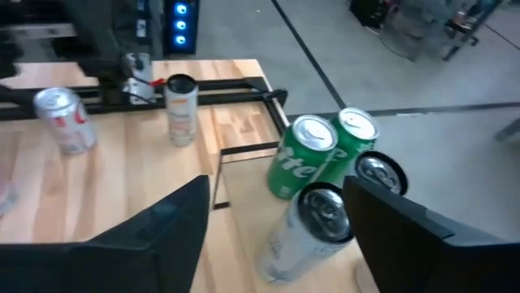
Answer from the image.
Prompt: If a tool must reach the silver Diet Coke can @ (181, 86) from the side facing the green can @ (309, 139), is that right or left, from the camera's view? Answer in JSON.
Response: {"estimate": "right"}

Prompt: Which way does the silver cola can @ (58, 106) slide in the picture if it's pulled away from the silver Diet Coke can @ (181, 86), right or left? Answer in JSON.
Response: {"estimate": "left"}

Prompt: Scanning this photo from top to bottom, which of the green can @ (309, 139) or the silver Diet Coke can @ (181, 86) do you reach last? Answer in JSON.
Response: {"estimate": "the green can"}

Prompt: Suppose a sound pulse were emitted from the camera. Which would it hit later, the green can @ (309, 139) or the silver Diet Coke can @ (181, 86)? Answer in JSON.
Response: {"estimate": "the silver Diet Coke can"}

